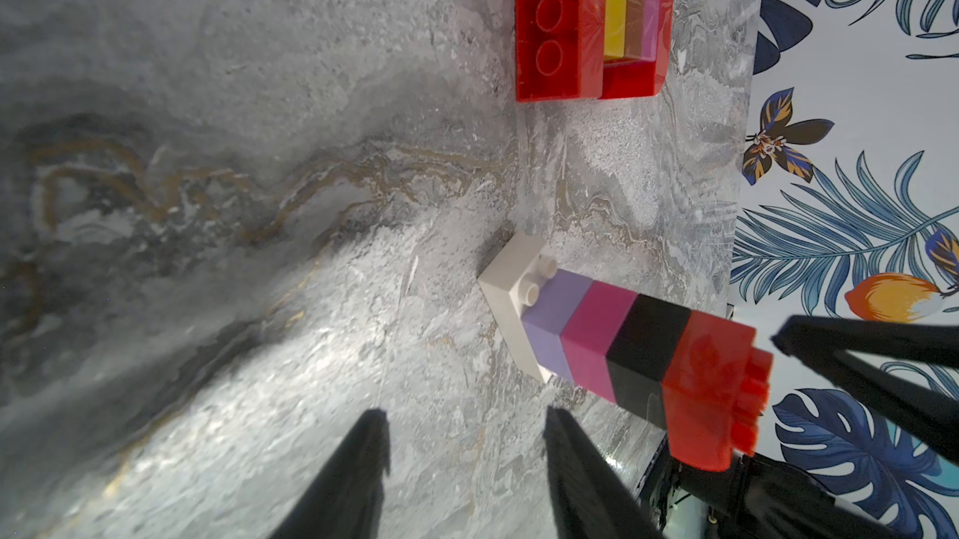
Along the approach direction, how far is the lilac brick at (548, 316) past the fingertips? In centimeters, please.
Something like 6 centimeters.

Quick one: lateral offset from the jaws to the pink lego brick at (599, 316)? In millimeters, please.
Roughly 53 millimeters to the right for the pink lego brick at (599, 316).

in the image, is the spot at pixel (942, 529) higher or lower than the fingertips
The spot at pixel (942, 529) is lower in the image.

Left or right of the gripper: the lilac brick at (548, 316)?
Easy: right.

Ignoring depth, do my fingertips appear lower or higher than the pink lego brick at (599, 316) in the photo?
The fingertips are lower in the photo.

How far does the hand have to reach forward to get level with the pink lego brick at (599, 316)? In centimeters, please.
Roughly 5 centimeters ahead of the tips.

